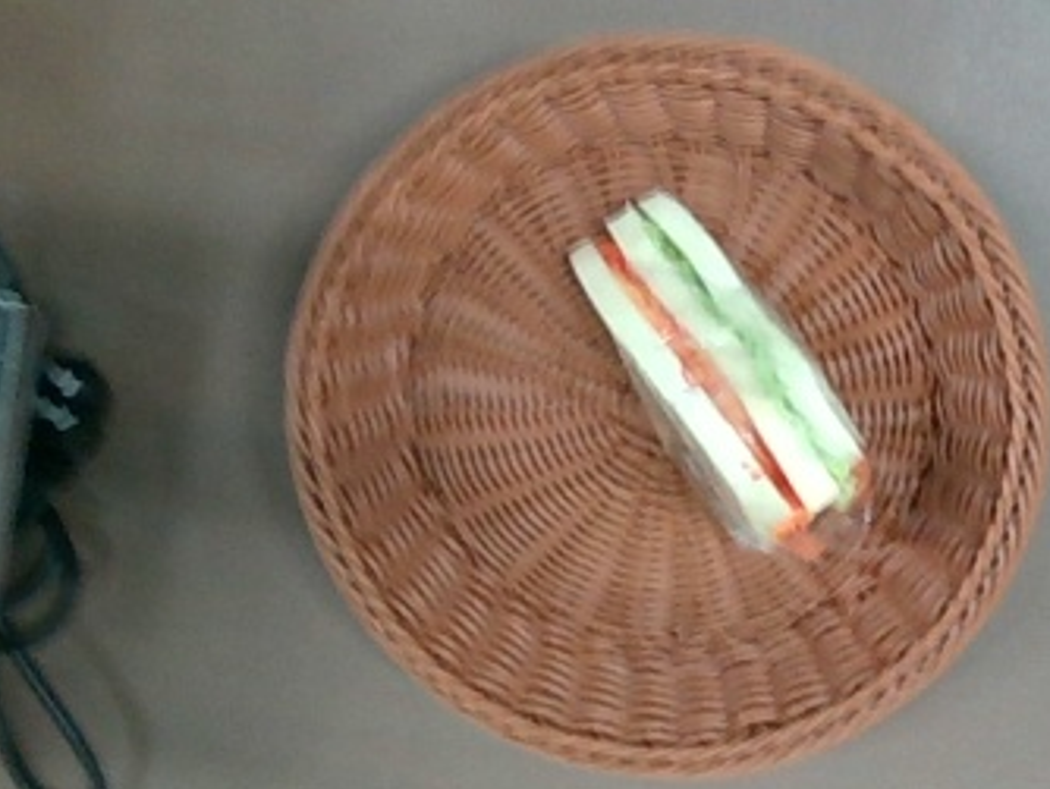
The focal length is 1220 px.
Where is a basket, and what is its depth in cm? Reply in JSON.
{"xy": [510, 532], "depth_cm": 52.5}
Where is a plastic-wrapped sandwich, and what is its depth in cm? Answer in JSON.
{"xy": [749, 413], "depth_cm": 41.1}
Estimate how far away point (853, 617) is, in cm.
51.6
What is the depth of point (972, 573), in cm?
47.7
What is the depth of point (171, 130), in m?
0.51
